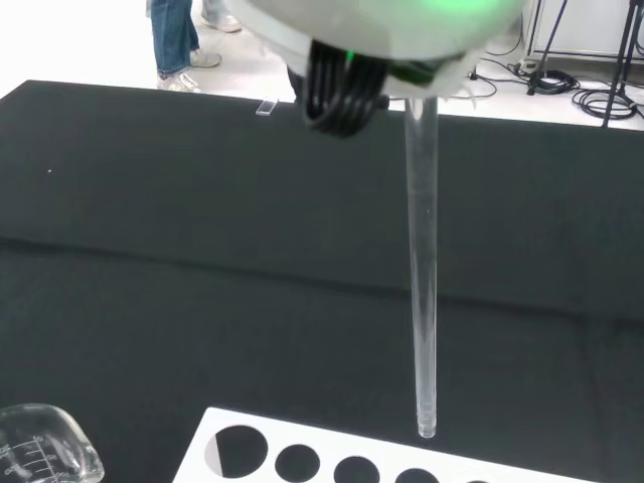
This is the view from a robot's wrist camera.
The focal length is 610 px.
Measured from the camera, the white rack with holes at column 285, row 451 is 30.5 cm away.
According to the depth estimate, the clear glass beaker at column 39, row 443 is 32.8 cm from the camera.
